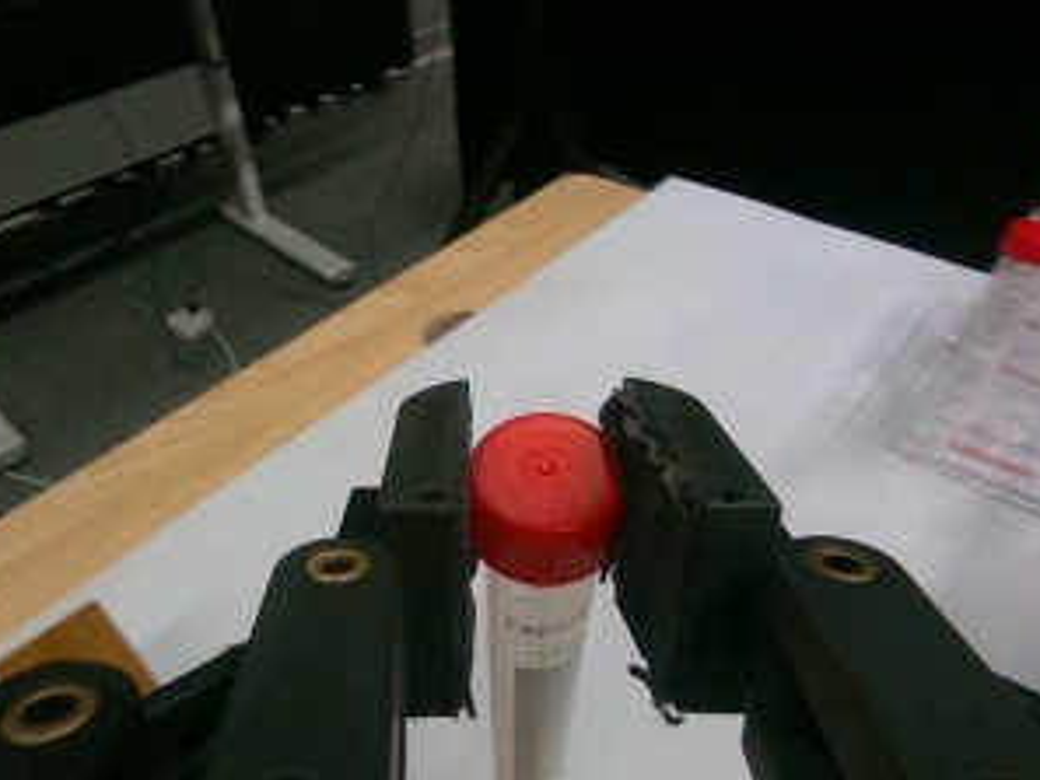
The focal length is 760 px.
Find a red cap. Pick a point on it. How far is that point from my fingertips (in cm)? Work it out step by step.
Where the fingertips would meet: pixel (537, 471), depth: about 11.4 cm
Red cap: pixel (548, 491), depth: about 8.8 cm
Forward = object depth - fingertip depth = 8.8 - 11.4 = -2.6 cm
Right of the fingertips: about -0.1 cm
Down from the fingertips: about 0.1 cm
Distance = sqrt(forward^2 + right^2 + down^2) = sqrt((-2.6)^2 + (-0.1)^2 + 0.1^2) = 2.6 cm
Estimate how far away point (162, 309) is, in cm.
163.3
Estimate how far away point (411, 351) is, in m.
0.510
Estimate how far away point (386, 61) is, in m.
2.492
